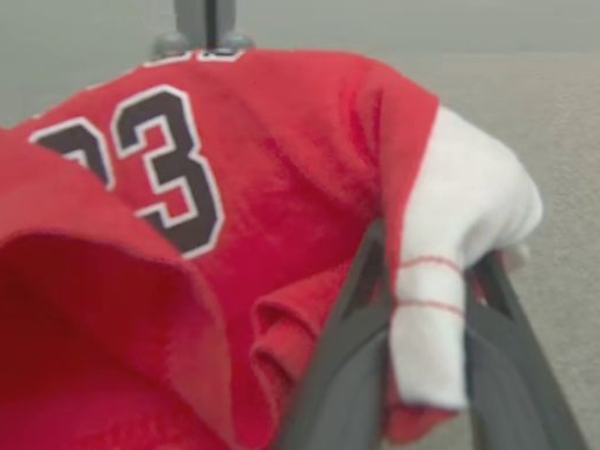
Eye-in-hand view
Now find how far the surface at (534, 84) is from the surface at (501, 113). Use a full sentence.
The distance from the surface at (501, 113) to the surface at (534, 84) is 6.8 centimeters.
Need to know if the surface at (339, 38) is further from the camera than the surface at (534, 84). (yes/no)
Yes.
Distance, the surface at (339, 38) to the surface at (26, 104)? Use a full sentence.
The distance separating the surface at (339, 38) and the surface at (26, 104) is roughly 46.4 centimeters.
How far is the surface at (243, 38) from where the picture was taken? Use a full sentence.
The camera is separated from the surface at (243, 38) by 68.0 centimeters.
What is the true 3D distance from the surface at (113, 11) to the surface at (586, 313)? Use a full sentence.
Going straight from the surface at (113, 11) to the surface at (586, 313) covers 57.9 centimeters.
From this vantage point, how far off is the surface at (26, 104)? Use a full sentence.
The surface at (26, 104) appears at a camera distance of 30.9 centimeters.
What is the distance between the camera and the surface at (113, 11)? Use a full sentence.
The z-distance from the camera to the surface at (113, 11) is 63.4 centimeters.
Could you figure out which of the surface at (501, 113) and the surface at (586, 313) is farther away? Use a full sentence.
For the surface at (501, 113) versus the surface at (586, 313), the deeper object is the surface at (501, 113).
